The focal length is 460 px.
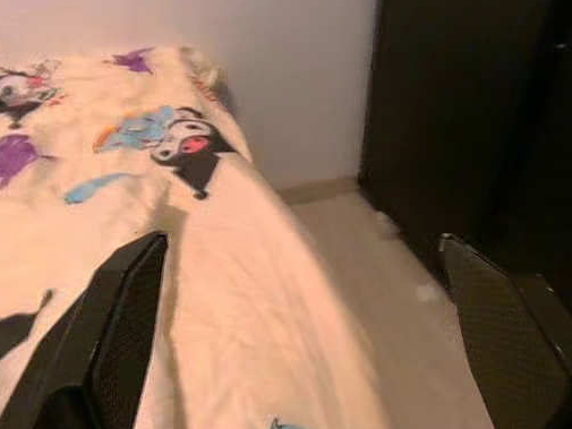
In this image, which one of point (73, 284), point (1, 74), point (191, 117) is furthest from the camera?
point (1, 74)

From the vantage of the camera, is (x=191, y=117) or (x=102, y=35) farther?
(x=102, y=35)

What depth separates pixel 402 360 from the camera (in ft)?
3.202

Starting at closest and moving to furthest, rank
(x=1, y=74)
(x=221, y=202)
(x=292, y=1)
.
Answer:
(x=221, y=202), (x=1, y=74), (x=292, y=1)

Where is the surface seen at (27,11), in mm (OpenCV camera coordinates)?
(-495, -388, 833)

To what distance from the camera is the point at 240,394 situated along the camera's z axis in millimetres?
377

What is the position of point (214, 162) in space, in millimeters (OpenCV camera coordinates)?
(-97, -72, 615)

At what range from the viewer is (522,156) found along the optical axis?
2.649 ft

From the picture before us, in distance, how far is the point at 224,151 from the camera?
0.634 meters

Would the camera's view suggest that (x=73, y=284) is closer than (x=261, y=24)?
Yes

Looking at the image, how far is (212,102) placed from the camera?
817 millimetres

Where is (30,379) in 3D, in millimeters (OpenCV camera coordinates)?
(-38, 24, 67)

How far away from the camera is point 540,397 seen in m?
0.077

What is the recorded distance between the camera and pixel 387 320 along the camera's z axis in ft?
3.428

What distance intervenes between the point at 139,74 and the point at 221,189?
17.53 inches

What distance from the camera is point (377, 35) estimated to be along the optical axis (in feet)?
3.423

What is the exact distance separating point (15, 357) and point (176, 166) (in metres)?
0.349

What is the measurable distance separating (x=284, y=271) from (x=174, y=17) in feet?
2.238

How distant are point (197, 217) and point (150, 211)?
10.5 cm

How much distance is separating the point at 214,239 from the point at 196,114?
303 millimetres

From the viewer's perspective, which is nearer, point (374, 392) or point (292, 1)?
point (374, 392)

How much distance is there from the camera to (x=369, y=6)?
1036 mm

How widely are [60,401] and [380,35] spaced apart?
1.091 metres
